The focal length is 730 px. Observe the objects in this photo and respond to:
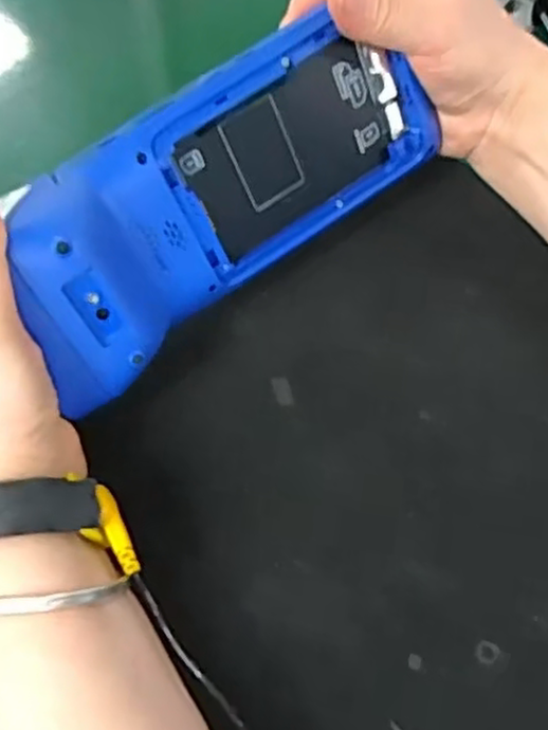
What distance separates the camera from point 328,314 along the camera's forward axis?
370mm

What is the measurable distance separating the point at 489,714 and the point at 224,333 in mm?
205

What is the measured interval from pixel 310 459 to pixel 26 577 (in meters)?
0.141

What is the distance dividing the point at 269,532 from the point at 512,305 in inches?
6.44

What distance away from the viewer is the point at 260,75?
0.310m

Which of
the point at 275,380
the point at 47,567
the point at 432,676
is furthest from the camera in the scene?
the point at 275,380

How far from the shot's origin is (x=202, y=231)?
0.321m

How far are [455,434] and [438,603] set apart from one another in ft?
0.266

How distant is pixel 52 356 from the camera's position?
0.957ft

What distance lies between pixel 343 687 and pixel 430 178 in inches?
9.63

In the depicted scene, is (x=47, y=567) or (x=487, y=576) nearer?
(x=47, y=567)

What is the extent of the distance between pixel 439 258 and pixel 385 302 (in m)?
0.035

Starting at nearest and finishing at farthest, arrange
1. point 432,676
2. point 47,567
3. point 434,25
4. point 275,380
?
point 47,567 → point 432,676 → point 434,25 → point 275,380

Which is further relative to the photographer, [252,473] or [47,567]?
[252,473]

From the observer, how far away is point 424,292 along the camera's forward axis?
37.3 centimetres

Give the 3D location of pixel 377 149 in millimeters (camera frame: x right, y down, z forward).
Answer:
(47, -94, 349)

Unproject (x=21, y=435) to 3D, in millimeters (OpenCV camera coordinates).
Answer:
(-91, 27, 263)

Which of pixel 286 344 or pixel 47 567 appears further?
pixel 286 344

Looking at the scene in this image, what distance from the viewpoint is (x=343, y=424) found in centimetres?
34.4

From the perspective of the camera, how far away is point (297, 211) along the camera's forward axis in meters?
0.344

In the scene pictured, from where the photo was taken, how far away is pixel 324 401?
0.349 metres

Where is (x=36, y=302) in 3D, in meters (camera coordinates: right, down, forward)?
(-0.088, -0.021, 0.279)

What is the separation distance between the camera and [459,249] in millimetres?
376
